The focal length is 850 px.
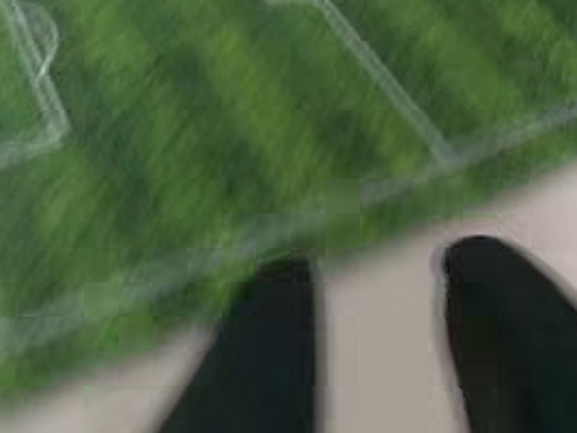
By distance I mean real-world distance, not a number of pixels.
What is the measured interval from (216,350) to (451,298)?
0.095ft

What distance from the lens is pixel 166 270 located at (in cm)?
18.5

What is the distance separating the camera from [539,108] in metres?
0.207

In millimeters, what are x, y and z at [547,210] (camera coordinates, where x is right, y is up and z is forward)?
(59, 1, 189)

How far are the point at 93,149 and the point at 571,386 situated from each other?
160mm

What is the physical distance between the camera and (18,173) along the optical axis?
206mm

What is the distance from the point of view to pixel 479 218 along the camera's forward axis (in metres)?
0.188

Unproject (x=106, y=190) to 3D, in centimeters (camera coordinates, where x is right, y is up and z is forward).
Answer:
(-4.2, 0.6, 20.1)

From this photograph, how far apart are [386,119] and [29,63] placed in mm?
98

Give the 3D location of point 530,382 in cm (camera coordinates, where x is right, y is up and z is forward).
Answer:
(2.0, -1.4, 7.0)

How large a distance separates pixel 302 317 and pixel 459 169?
4.90 inches

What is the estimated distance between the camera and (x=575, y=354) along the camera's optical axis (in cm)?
7.2

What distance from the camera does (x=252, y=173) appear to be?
7.91 inches

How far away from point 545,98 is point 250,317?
150 mm

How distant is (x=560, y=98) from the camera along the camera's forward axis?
20.9 cm

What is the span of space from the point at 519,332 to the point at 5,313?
133mm

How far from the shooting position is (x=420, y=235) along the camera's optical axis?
7.33 inches

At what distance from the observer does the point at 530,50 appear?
220 mm
